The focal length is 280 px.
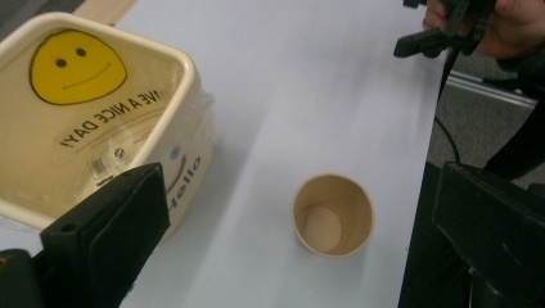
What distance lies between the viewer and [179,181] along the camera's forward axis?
0.854 feet

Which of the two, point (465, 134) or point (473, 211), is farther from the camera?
point (465, 134)

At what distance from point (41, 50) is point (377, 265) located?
38.4 centimetres

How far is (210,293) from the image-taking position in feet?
0.920

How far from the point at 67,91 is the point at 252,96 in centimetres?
20.8

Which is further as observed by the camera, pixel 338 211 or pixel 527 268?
pixel 338 211

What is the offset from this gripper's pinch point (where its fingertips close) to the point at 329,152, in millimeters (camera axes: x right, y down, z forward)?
(63, -9, 238)

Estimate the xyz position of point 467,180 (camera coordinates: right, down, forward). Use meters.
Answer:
(0.054, 0.007, 0.076)

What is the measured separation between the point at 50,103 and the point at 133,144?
3.39 inches

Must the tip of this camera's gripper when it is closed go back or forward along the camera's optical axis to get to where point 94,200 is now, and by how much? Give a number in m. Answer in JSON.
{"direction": "back", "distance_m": 0.044}

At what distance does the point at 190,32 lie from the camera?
0.426 metres

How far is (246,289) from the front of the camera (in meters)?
0.283

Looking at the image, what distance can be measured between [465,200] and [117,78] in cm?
31.1

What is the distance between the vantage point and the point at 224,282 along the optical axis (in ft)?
0.934

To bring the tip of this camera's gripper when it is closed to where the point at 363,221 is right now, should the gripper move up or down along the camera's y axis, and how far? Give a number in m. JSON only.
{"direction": "down", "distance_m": 0.056}

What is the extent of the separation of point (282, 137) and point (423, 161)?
180 millimetres

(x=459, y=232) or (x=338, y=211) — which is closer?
(x=459, y=232)

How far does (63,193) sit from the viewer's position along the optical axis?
0.303m

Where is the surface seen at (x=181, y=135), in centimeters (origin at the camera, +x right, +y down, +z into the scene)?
(-7.3, -1.5, 22.6)

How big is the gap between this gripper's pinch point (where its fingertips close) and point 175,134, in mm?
135

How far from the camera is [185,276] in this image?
28.6 cm

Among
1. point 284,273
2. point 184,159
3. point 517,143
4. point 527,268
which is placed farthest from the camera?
point 517,143

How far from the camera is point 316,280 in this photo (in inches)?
11.37

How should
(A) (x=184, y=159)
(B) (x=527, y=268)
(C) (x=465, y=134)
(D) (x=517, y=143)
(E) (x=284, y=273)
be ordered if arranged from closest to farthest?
(B) (x=527, y=268)
(A) (x=184, y=159)
(E) (x=284, y=273)
(D) (x=517, y=143)
(C) (x=465, y=134)

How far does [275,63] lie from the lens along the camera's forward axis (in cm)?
40.6

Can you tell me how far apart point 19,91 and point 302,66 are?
0.321 m

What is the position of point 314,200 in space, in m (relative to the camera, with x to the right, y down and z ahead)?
(0.048, 0.052, 0.309)
